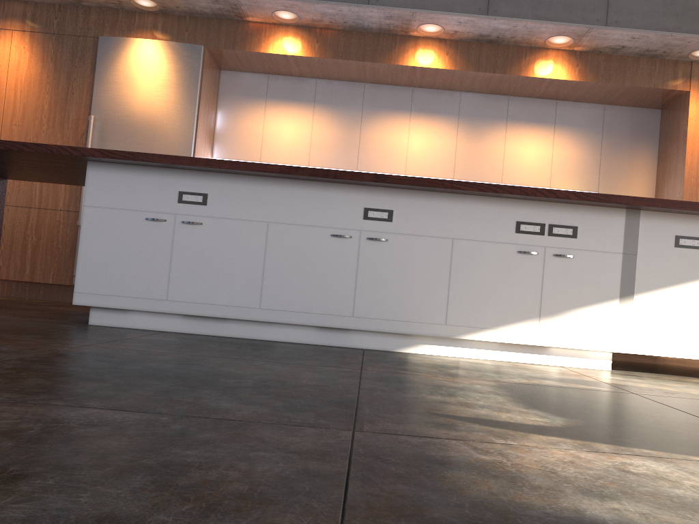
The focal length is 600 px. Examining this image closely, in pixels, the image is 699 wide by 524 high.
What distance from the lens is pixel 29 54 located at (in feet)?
18.1

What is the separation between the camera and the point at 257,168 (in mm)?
3254

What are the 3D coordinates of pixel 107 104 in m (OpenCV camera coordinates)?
(-2.42, -1.54, 5.45)

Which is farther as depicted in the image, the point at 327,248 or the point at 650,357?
the point at 650,357

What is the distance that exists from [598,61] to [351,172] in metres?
3.47

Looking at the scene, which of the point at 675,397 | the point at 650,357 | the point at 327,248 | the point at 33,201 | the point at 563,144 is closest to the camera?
the point at 675,397

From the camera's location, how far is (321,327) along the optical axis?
3.40m

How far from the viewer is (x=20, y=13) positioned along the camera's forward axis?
18.1 ft

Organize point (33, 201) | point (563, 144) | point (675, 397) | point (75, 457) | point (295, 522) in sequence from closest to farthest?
point (295, 522) → point (75, 457) → point (675, 397) → point (33, 201) → point (563, 144)

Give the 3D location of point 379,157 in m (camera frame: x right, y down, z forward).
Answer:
(0.05, -1.18, 6.06)

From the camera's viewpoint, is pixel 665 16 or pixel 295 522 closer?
pixel 295 522

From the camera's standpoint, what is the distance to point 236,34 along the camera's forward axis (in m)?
5.54

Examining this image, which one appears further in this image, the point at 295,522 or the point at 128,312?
the point at 128,312

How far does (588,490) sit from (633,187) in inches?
222

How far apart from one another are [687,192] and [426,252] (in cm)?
339

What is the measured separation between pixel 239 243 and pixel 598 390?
6.56 feet

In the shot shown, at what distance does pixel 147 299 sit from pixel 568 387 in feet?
7.41

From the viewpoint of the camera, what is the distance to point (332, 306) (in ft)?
11.0

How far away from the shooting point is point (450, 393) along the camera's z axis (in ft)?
6.56

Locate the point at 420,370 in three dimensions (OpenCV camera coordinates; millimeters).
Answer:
(191, 406, 2566)

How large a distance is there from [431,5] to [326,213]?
2660mm

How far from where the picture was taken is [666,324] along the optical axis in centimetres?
336

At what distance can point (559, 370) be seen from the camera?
3.12 m
